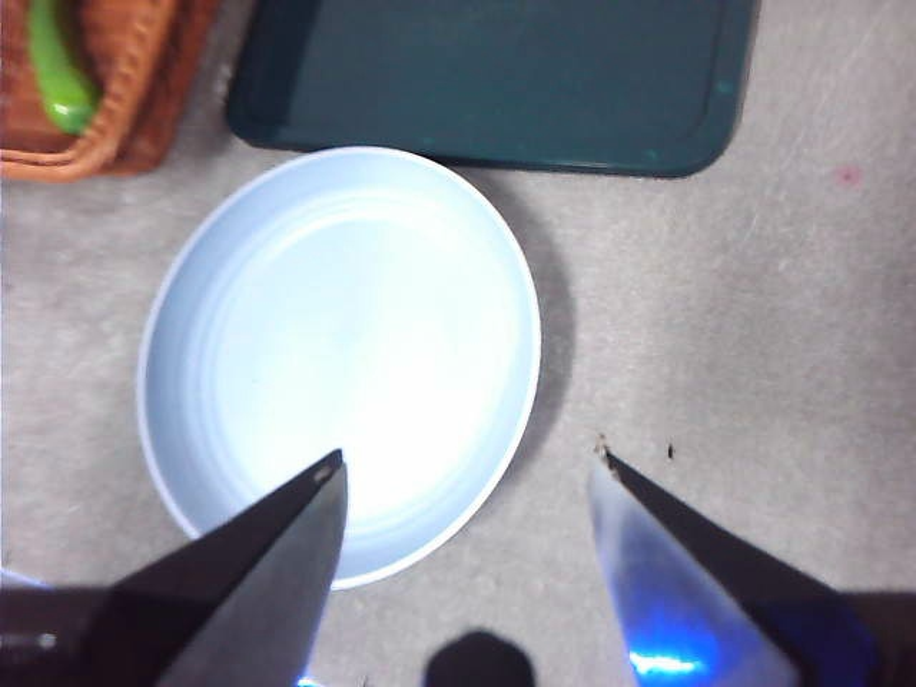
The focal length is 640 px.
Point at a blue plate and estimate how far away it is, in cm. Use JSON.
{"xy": [345, 359], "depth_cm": 31.1}
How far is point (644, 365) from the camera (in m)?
0.270
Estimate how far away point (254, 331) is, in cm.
33.1
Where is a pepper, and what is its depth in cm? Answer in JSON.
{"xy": [57, 73], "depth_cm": 36.0}
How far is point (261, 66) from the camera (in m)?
0.362
